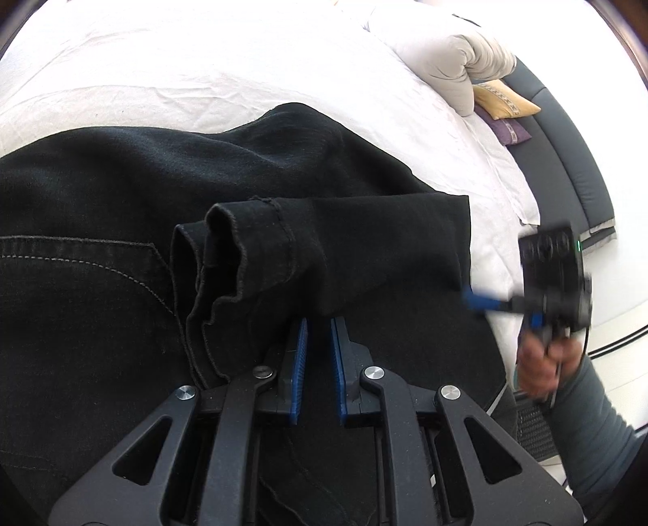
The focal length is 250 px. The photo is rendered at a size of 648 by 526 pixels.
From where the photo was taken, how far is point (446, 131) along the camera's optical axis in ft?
1.877

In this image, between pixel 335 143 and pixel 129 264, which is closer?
pixel 129 264

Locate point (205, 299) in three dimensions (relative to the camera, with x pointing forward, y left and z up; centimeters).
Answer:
(9.7, 4.8, -1.6)

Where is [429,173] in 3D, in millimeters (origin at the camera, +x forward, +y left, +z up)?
(334, -165, 132)

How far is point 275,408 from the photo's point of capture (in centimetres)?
6.8

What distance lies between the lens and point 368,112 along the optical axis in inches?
11.86

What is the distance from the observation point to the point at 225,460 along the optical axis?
4.2cm

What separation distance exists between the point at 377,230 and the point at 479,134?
4.685ft

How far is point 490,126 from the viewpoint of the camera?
1112 mm

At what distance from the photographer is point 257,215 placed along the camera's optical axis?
0.090 meters

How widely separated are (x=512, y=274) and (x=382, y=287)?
501mm

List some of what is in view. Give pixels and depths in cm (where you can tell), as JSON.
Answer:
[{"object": "yellow cushion", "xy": [504, 99], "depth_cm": 99.7}, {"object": "rolled white duvet", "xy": [450, 60]}, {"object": "dark headboard", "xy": [574, 161]}, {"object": "bed", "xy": [194, 77], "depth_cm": 15.6}, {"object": "purple cushion", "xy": [510, 132], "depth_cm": 107.0}]

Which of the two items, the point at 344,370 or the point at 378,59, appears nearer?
the point at 344,370

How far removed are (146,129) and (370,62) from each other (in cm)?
60.9

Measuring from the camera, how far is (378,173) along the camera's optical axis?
0.657 feet

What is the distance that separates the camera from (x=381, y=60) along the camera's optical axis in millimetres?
580

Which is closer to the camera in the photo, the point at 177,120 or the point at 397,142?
the point at 177,120

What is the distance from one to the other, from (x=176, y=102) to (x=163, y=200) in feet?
0.312
